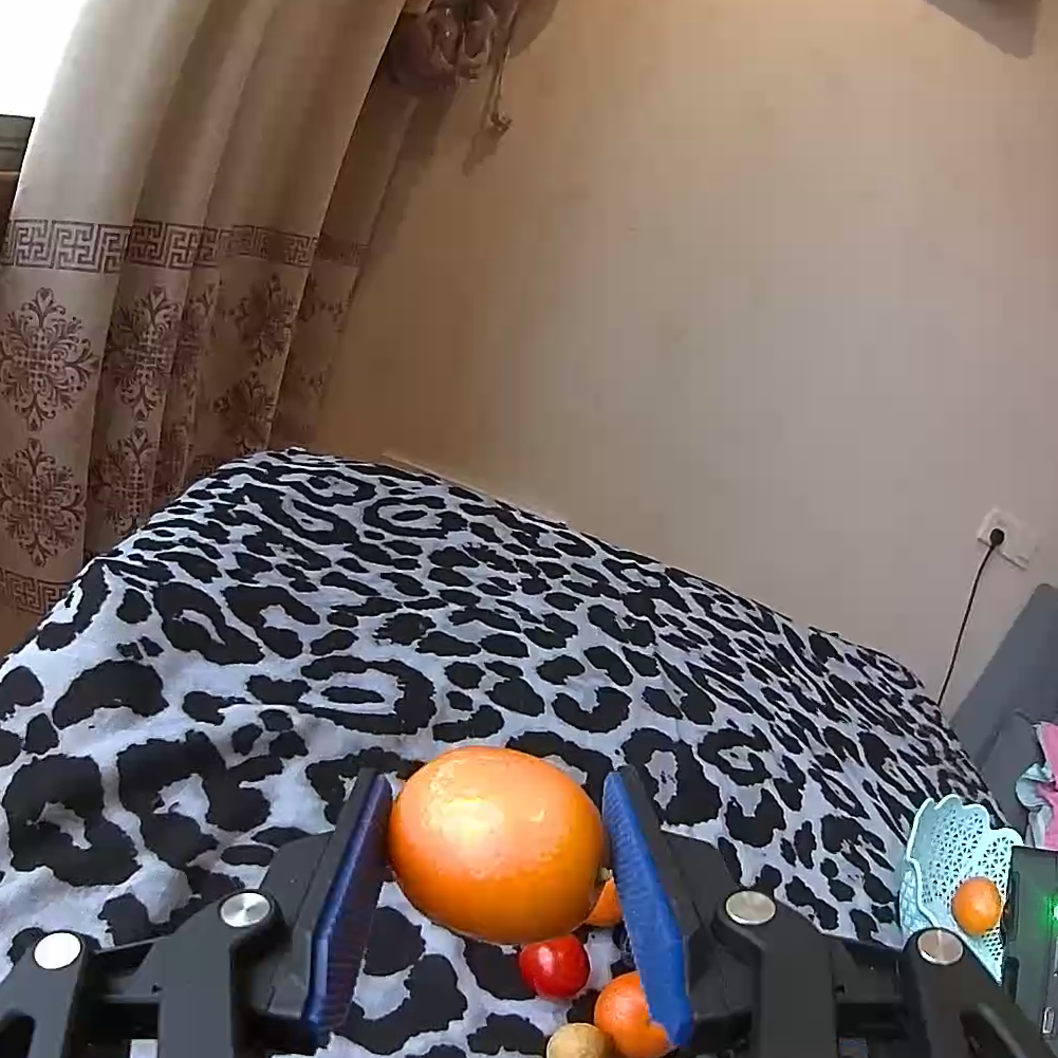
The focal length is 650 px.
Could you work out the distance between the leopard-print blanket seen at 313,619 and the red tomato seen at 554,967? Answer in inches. Somewhere around 9.1in.
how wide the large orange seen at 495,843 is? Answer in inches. Roughly 1.5in.
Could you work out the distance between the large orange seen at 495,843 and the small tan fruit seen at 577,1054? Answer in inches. It comes to 6.2in.
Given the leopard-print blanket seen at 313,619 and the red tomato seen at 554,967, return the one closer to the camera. The red tomato, it seems.
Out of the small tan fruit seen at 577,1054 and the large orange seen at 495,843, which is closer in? The large orange is closer to the camera.
